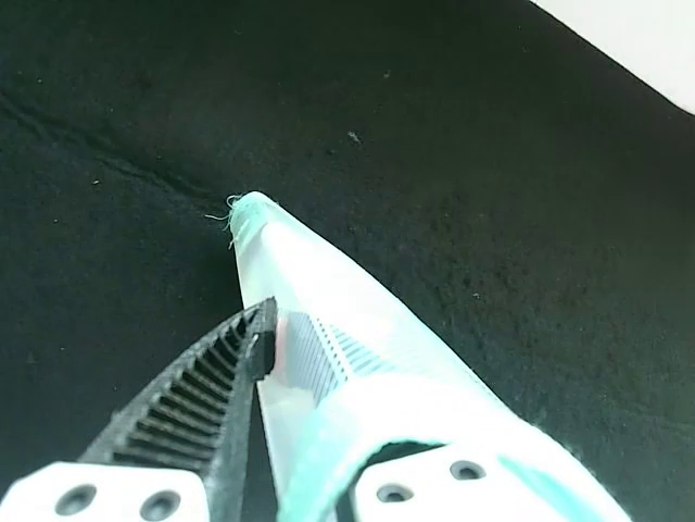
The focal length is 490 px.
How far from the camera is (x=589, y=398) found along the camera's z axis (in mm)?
286

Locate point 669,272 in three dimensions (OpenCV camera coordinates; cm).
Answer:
(20.9, 0.7, 31.9)

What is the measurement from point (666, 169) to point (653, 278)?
3.78 inches

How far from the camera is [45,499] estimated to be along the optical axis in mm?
69

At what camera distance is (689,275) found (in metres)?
0.316

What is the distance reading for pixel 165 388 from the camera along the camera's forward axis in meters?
0.098

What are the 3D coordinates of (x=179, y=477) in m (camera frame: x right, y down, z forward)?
(-0.025, 0.032, 0.073)

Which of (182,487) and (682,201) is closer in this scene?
(182,487)

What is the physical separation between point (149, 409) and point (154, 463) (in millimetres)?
12

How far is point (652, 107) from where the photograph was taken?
1.259 ft

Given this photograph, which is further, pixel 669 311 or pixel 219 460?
pixel 669 311

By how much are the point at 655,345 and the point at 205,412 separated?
0.967ft

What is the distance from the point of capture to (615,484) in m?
0.263

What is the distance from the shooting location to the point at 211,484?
7.9 centimetres

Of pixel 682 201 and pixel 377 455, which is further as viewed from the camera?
pixel 682 201

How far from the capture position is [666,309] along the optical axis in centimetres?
30.7

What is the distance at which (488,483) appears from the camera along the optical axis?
0.075m

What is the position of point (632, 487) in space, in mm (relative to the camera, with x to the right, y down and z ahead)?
(152, 120, 261)

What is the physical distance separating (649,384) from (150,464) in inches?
11.59

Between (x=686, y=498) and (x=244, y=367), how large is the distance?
0.876 ft
